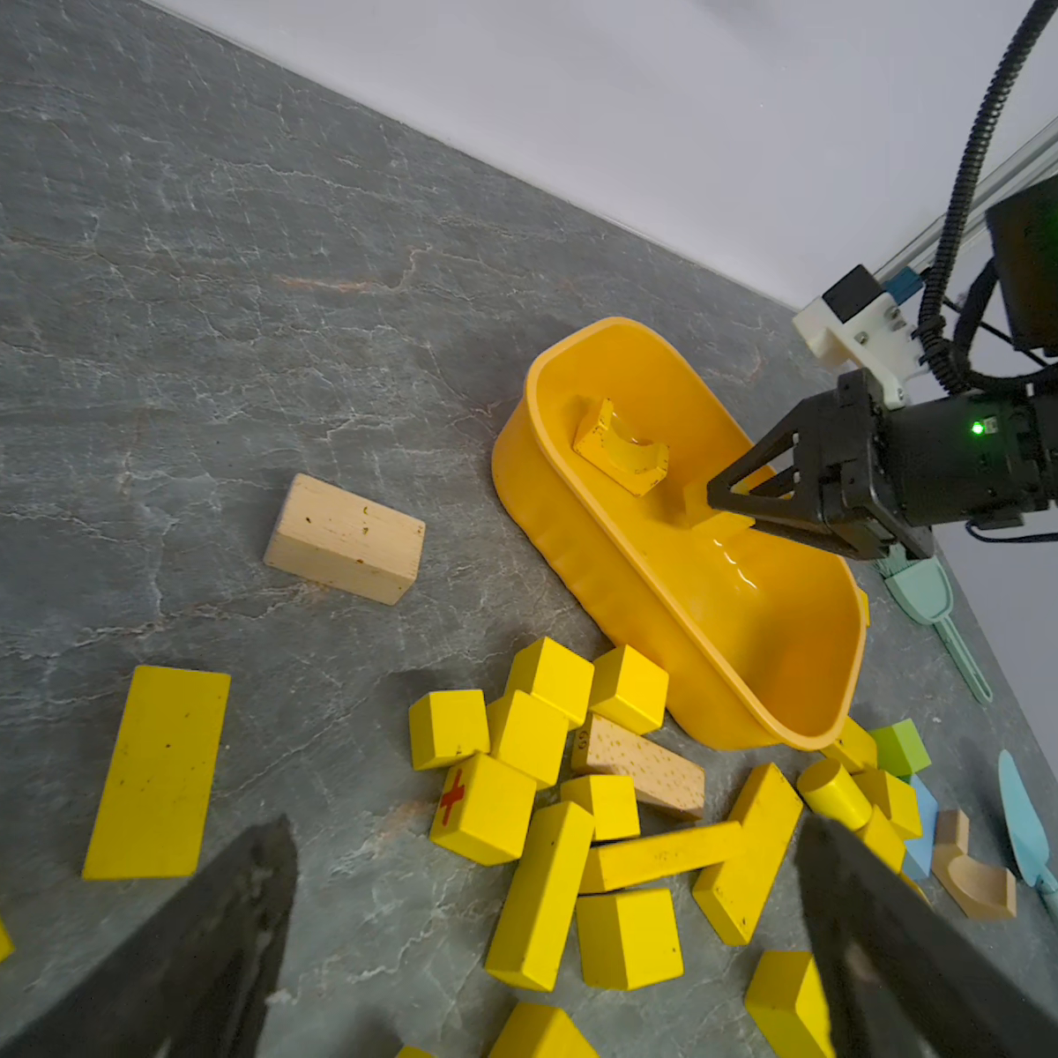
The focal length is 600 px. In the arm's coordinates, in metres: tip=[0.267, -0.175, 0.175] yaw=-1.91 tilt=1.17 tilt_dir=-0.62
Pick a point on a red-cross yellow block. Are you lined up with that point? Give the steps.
Red-cross yellow block: at (484, 806)
Where the gripper would land if it went straight down: (280, 920)
Offset right in the picture ≈ 0.062 m
Offset up in the picture ≈ 0.036 m
Picture right, in the arm's axes = (cos(yaw), sin(yaw)) = (cos(-1.91), sin(-1.91)) = (-0.333, -0.943)
Picture up, in the arm's axes = (-sin(yaw), cos(yaw)) = (0.943, -0.333)
Move = offset right × picture right + offset up × picture up = 0.062 × (-0.333, -0.943) + 0.036 × (0.943, -0.333) = (0.013, -0.070) m
New position = tip + move = (0.267, -0.175) + (0.013, -0.070) = (0.280, -0.245) m
Length of the move = √(0.013² + (-0.070)²) = 0.071 m
Lined up (within 0.02 m)? 0.071 ≥ 0.02, so no
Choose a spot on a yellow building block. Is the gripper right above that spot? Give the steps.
Yellow building block: at (532, 931)
Where the gripper would land if it went straight down: (280, 920)
Offset right in the picture ≈ 0.084 m
Offset up in the picture ≈ -0.003 m
Picture right, in the arm's axes = (cos(yaw), sin(yaw)) = (cos(-1.91), sin(-1.91)) = (-0.333, -0.943)
Picture up, in the arm's axes = (-sin(yaw), cos(yaw)) = (0.943, -0.333)
Move = offset right × picture right + offset up × picture up = 0.084 × (-0.333, -0.943) + (-0.003) × (0.943, -0.333) = (-0.031, -0.078) m
New position = tip + move = (0.267, -0.175) + (-0.031, -0.078) = (0.236, -0.253) m
Length of the move = √((-0.031)² + (-0.078)²) = 0.084 m
Lined up (within 0.02 m)? 0.084 ≥ 0.02, so no
